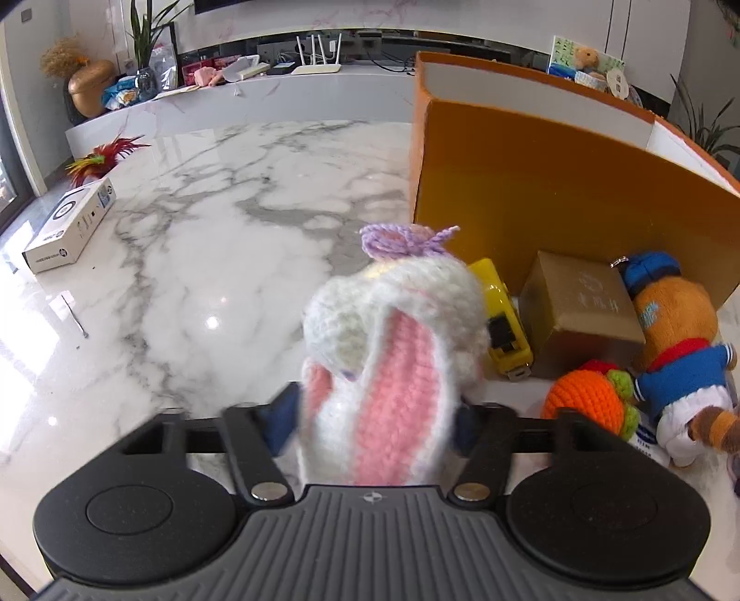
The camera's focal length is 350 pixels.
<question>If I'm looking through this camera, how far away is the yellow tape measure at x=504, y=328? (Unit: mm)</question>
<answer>151 mm.</answer>
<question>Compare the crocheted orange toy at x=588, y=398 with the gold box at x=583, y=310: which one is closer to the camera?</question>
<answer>The crocheted orange toy.</answer>
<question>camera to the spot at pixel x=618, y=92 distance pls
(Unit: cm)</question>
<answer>102.7 cm.</answer>
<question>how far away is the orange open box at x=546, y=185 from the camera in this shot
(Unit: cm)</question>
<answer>14.8 cm.</answer>
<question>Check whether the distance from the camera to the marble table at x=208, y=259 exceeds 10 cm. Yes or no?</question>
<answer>Yes.</answer>
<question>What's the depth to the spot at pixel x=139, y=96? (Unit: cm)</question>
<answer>119.9 cm.</answer>
